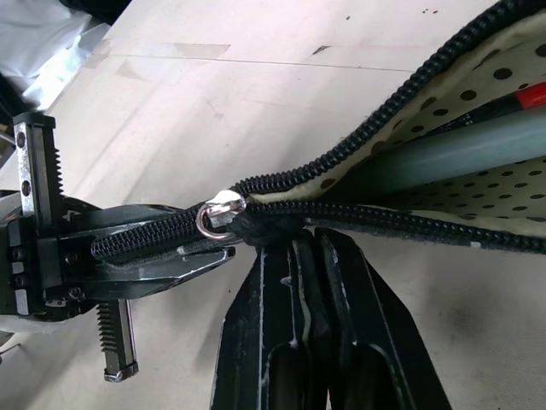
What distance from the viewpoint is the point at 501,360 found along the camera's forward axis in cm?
11.6

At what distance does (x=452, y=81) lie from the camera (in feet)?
0.214

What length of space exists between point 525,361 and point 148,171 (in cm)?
26.4

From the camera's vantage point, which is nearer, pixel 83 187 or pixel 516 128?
pixel 516 128

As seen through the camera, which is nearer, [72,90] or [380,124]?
[380,124]

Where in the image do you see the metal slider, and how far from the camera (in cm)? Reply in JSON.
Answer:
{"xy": [217, 214], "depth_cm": 7.4}

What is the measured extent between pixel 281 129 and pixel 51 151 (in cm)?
13.9

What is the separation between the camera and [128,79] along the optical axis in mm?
395

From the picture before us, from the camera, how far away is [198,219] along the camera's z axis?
81mm

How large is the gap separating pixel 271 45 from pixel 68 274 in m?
0.236

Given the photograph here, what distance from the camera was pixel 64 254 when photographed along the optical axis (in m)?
0.120

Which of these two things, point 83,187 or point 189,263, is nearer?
point 189,263

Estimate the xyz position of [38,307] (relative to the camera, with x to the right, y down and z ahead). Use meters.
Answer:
(-0.078, 0.034, 0.113)

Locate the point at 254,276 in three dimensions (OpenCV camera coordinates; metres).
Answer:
(-0.003, 0.015, 0.072)

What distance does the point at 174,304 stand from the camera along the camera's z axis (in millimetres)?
200

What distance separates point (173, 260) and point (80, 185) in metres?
0.270

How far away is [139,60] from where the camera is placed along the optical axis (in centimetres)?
40.6

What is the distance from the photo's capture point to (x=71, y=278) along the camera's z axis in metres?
0.119
